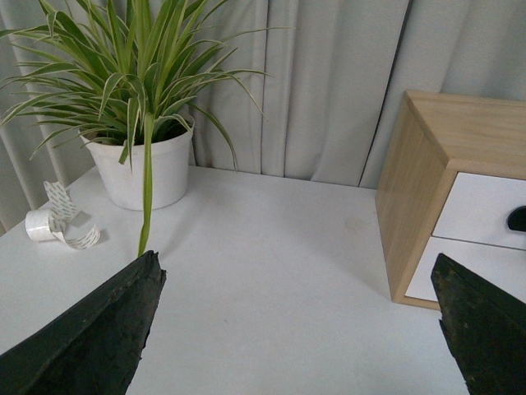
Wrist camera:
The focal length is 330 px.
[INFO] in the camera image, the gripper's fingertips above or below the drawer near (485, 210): below
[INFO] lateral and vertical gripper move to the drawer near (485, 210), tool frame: right: 21.8 centimeters, down: 10.3 centimeters
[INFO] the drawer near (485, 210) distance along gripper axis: 20.5 centimeters
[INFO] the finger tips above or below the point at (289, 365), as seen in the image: above
